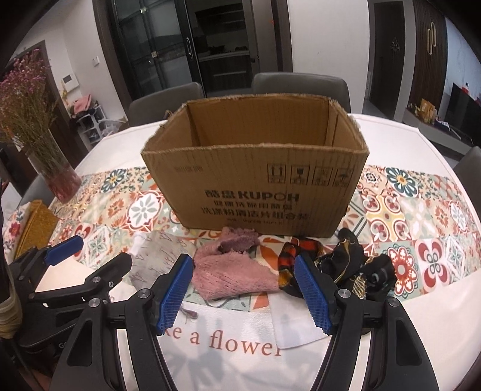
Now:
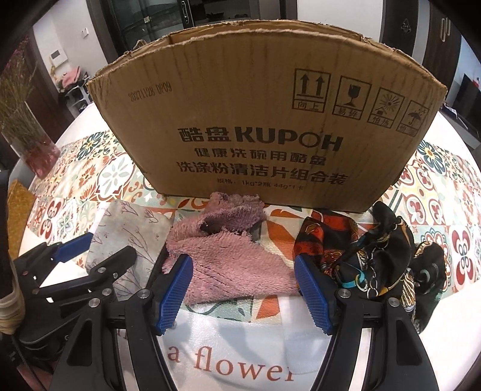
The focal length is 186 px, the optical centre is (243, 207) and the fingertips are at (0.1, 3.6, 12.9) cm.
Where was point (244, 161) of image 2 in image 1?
[243, 208]
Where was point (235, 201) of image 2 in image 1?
[238, 232]
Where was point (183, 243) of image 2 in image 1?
[206, 259]
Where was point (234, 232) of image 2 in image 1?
[238, 252]
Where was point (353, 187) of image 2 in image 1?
[315, 221]
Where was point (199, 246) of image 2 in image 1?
[216, 260]
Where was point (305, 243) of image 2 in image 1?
[284, 258]
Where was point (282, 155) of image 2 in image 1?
[265, 205]
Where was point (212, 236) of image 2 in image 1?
[225, 254]
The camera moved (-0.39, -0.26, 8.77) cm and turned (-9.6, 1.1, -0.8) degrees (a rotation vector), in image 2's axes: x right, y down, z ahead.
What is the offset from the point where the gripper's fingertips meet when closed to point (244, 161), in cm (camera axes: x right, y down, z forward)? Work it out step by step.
Match in image 1: (243, 208)
Lens distortion: small
With the camera's turn undone = (243, 208) rotated by (9.6, -1.1, 0.8) degrees = (240, 177)
Disparity in y = 177 − 161 = 16 px
Pixels from centre = 177 − 207 = -30 px
Depth = (focal length × move down − pixels from centre × move ahead) / disparity = (186 × (-0.26) − (-30) × 8.77) / 16 = (-48.36 − (-263.1)) / 16 = 214.74 / 16 = 13.4 cm
Right of the camera = (x − centre x) × depth / focal length = (244 − 243) × 13.4 / 186 = 0.1 cm
Down from the camera = (y − centre y) × depth / focal length = (161 − 207) × 13.4 / 186 = -3.3 cm
From the fingertips = (right, down, depth) − fingertips = (0.1, -3.3, 13.4) − (0.1, 3.6, 12.9) = (0.0, -6.9, 0.5) cm
Would closing now pinch that exact spot? no
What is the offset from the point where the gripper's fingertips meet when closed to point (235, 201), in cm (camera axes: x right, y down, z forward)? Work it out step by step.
Match in image 1: (238, 232)
Lens distortion: small
With the camera's turn undone = (238, 232) rotated by (9.6, -1.1, 0.8) degrees = (234, 201)
Disparity in x = 234 − 235 = -1 px, too small to triangulate
Depth by eye ≈ 16.5 cm
Right of the camera = (x − centre x) × depth / focal length = (235 − 243) × 16.5 / 186 = -0.7 cm
Down from the camera = (y − centre y) × depth / focal length = (201 − 207) × 16.5 / 186 = -0.5 cm
From the fingertips = (right, down, depth) − fingertips = (-0.7, -0.5, 16.5) − (0.1, 3.6, 12.9) = (-0.8, -4.1, 3.6) cm
Would closing now pinch that exact spot? no
